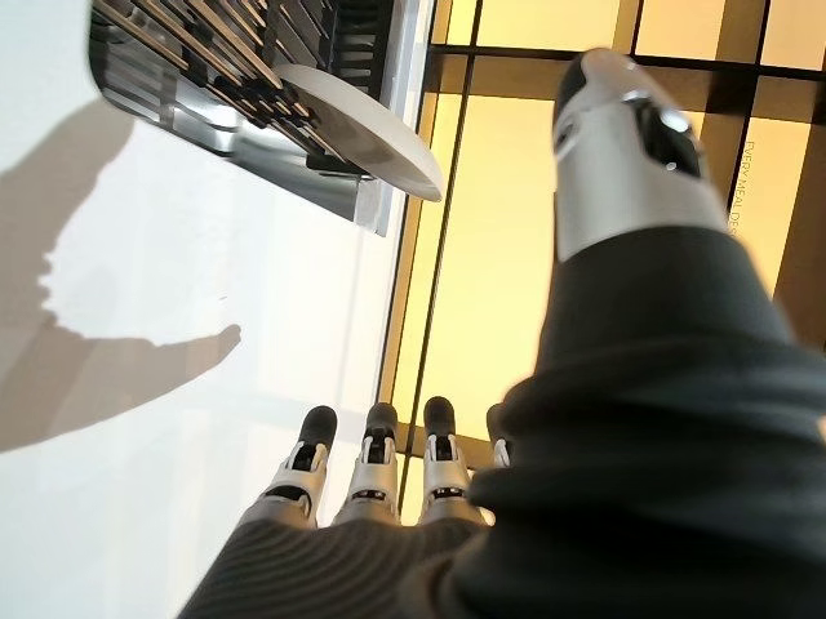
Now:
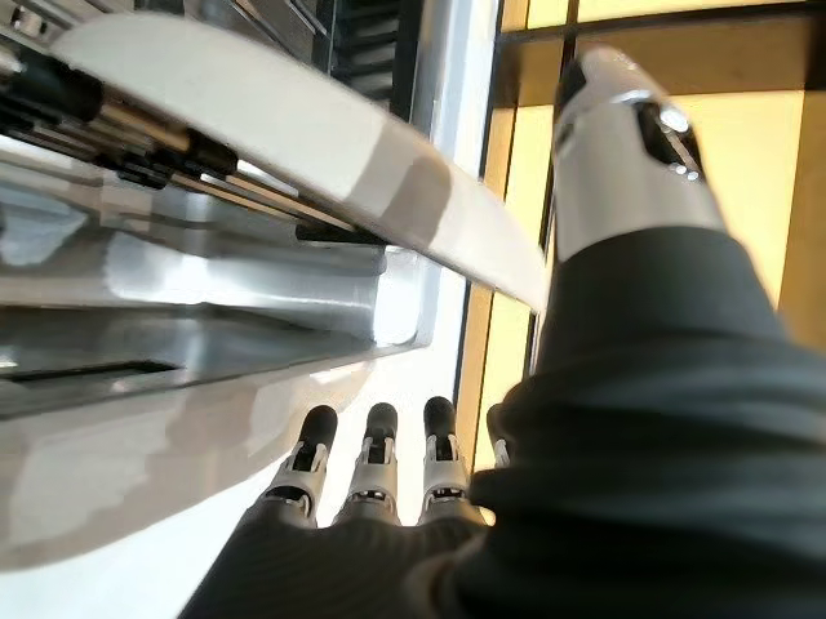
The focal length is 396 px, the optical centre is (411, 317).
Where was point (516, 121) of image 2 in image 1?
[438, 102]
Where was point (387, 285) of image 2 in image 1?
[361, 199]
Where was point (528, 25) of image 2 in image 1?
[447, 42]
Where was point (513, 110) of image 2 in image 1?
[436, 94]
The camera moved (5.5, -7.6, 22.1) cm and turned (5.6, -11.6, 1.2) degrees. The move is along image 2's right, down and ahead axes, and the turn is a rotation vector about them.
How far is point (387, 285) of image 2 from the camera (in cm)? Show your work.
In image 1: (361, 199)
Lens distortion: small
With the camera's turn undone = (361, 199) rotated by (-5.6, 11.6, -1.2) degrees = (440, 241)
Shift in x = 440 − 387 = 53 px
Pixels from centre = 440 − 411 = 29 px
Depth = (focal length × move right − pixels from centre × move ahead) / shift = (396 × 5.5 − 29 × 22.1) / 53 = (2178 − 640.9) / 53 = 1537.1 / 53 = 29.0 cm
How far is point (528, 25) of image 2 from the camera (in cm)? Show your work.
In image 1: (447, 42)
Lens distortion: small
With the camera's turn undone = (447, 42) rotated by (-5.6, 11.6, -1.2) degrees = (520, 86)
Shift in y = 86 − 25 = 61 px
Pixels from centre = 86 − 317 = -231 px
Depth = (focal length × move down − pixels from centre × move ahead) / shift = (396 × (-7.6) − (-231) × 22.1) / 61 = (-3009.6 − (-5105.1)) / 61 = 2095.5 / 61 = 34.4 cm
